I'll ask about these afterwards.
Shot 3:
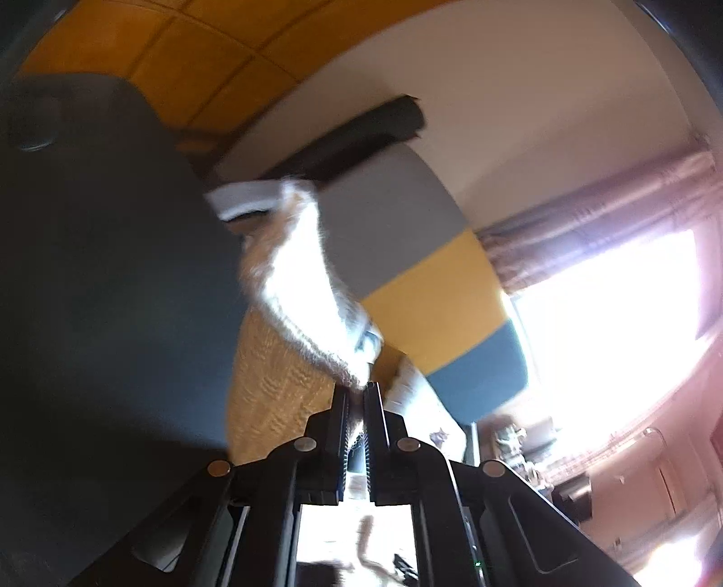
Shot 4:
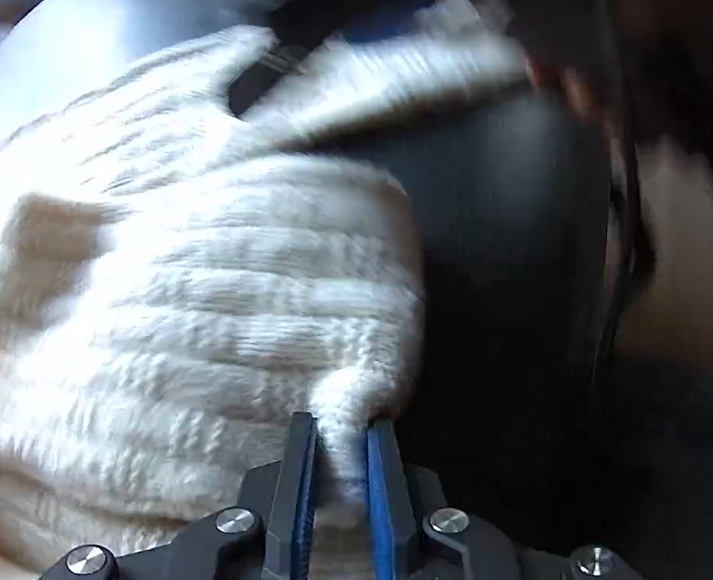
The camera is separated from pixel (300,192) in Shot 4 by 0.154 m.
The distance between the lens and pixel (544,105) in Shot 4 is 0.230 m.
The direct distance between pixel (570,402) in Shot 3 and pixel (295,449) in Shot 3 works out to 2.075 m.
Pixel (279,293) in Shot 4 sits 0.138 m from the camera.
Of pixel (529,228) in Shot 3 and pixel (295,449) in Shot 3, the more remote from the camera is pixel (529,228) in Shot 3.
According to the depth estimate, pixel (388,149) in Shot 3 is 0.851 m from the camera.
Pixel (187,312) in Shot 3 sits 0.292 m from the camera.
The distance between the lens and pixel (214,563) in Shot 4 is 0.068 m.
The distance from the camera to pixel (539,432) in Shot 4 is 0.164 m.
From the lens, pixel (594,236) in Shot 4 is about 0.198 m away.
